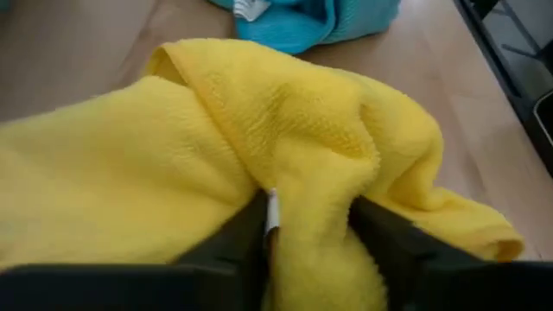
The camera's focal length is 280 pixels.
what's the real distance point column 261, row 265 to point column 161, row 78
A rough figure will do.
7 centimetres.
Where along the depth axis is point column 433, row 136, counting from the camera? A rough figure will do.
9 centimetres.
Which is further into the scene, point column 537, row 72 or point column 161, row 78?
Point column 537, row 72.
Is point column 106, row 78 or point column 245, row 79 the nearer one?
Point column 245, row 79.
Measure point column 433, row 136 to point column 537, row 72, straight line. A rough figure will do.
15 centimetres.
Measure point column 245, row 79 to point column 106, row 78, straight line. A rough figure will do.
7 centimetres.
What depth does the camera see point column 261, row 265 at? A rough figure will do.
8 centimetres.
